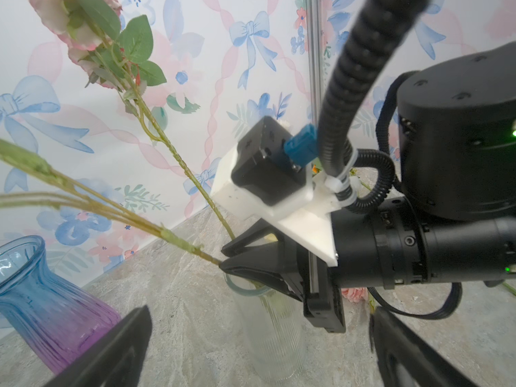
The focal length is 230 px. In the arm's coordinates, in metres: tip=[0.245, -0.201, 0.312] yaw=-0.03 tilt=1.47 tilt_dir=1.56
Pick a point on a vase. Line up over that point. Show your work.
Vase: pixel (59, 318)
Going straight down, the gripper lands: below the picture
Error right in the picture ≈ -0.336 m
Error up in the picture ≈ 0.143 m
Picture right, in the arm's axes = (cos(yaw), sin(yaw)) = (cos(-0.03), sin(-0.03)) = (1.000, -0.030)
Picture up, in the arm's axes = (-sin(yaw), cos(yaw)) = (0.030, 1.000)
Move = error right × picture right + error up × picture up = -0.336 × (1.000, -0.030) + 0.143 × (0.030, 1.000) = (-0.332, 0.153) m
New position = tip + move = (0.245, -0.201) + (-0.332, 0.153) = (-0.087, -0.048) m
Length of the move = √((-0.332)² + 0.153²) = 0.366 m
Lined up to begin with (within 0.02 m)? 0.366 ≥ 0.02, so no
